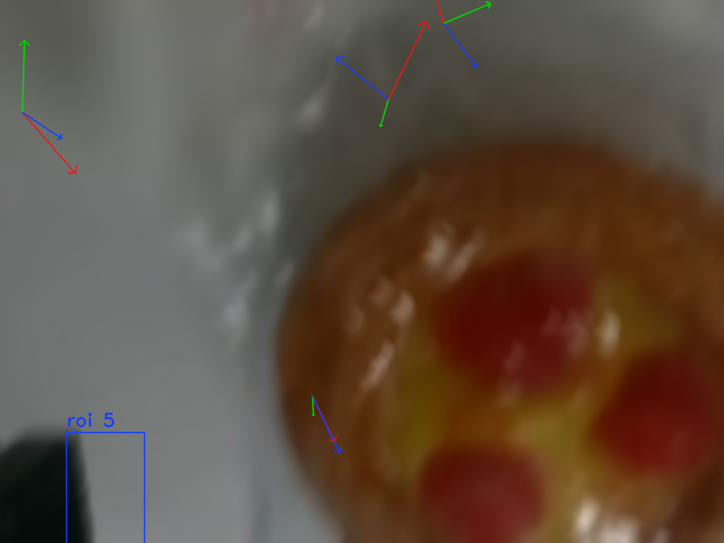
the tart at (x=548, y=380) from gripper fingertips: 2.5 cm
